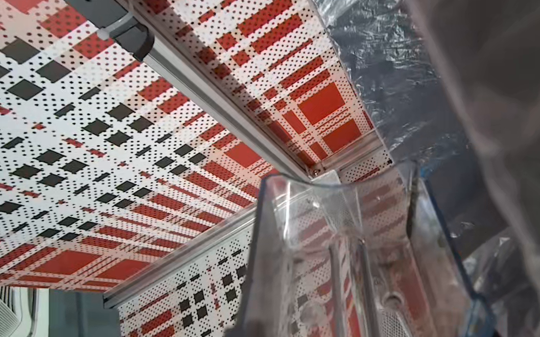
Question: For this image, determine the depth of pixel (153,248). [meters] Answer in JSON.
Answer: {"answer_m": 0.795}

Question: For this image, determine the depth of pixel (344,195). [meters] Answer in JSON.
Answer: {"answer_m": 0.130}

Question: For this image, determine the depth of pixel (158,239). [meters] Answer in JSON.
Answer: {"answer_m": 0.770}

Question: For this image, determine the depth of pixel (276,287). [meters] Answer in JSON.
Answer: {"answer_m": 0.108}

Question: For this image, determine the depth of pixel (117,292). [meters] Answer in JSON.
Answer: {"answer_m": 0.866}

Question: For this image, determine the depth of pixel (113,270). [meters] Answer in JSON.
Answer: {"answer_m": 0.807}

